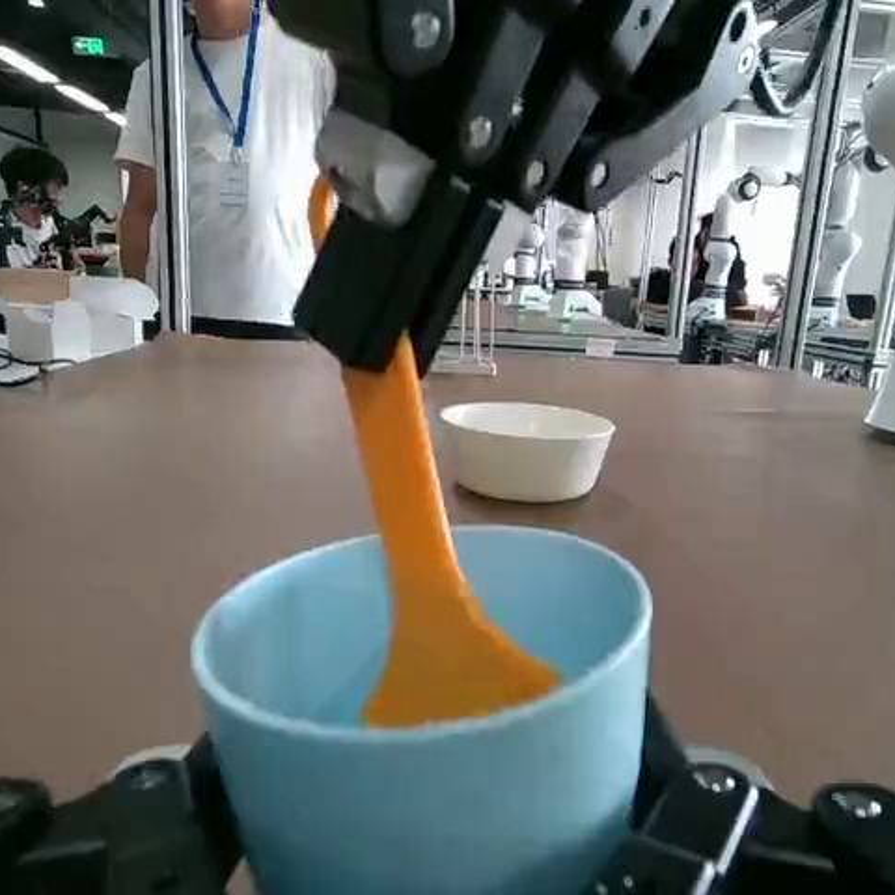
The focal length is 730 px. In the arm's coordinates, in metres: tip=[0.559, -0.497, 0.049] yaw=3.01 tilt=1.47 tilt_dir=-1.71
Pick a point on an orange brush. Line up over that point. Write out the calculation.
Orange brush: pixel (416, 543)
Spot straight below the gripper: (453, 692)
Offset right in the image: about -0.007 m
Offset up in the image: about -0.017 m (measured in the arm's xy plane; from this camera angle, the point appears above the landing spot)
Image right, in the arm's axes = (cos(yaw), sin(yaw)) = (cos(3.01), sin(3.01)) = (-0.991, 0.131)
Image up, in the arm's axes = (-sin(yaw), cos(yaw)) = (-0.131, -0.991)
Move = offset right * image right + offset up * image up = -0.007 * (-0.991, 0.131) + (-0.017) * (-0.131, -0.991) = (0.009, 0.016) m
New position = tip + move = (0.559, -0.497) + (0.009, 0.016) = (0.568, -0.481) m
Distance to move = sqrt(0.009^2 + 0.016^2) = 0.018 m
Lined up already (within 0.02 m)? 0.018 < 0.02, so yes
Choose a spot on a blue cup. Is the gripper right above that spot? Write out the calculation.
Blue cup: pixel (424, 748)
Spot straight below the gripper: (453, 692)
Offset right in the image: about 0.001 m
Offset up in the image: about -0.066 m
Image right, in the arm's axes = (cos(yaw), sin(yaw)) = (cos(3.01), sin(3.01)) = (-0.991, 0.131)
Image up, in the arm's axes = (-sin(yaw), cos(yaw)) = (-0.131, -0.991)
Move = offset right * image right + offset up * image up = 0.001 * (-0.991, 0.131) + (-0.066) * (-0.131, -0.991) = (0.008, 0.066) m
New position = tip + move = (0.559, -0.497) + (0.008, 0.066) = (0.567, -0.431) m
Distance to move = sqrt(0.008^2 + 0.066^2) = 0.066 m
Lined up (within 0.02 m)? 0.066 >= 0.02, so no
